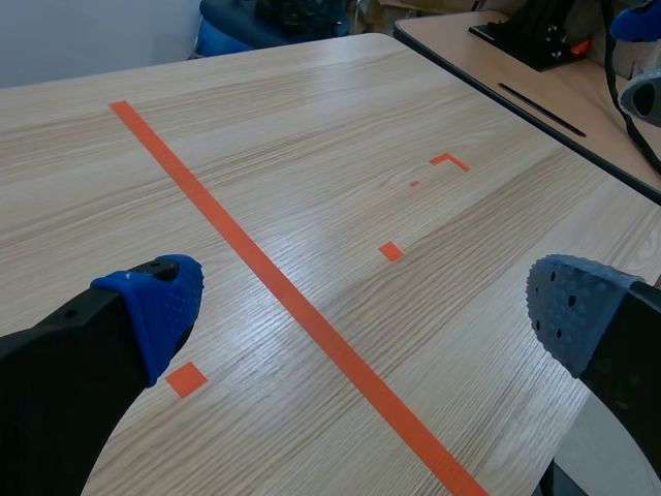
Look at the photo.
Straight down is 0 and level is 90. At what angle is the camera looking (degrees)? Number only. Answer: 43
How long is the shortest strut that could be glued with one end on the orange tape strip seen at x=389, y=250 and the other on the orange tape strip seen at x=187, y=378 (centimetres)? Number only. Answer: 19.8
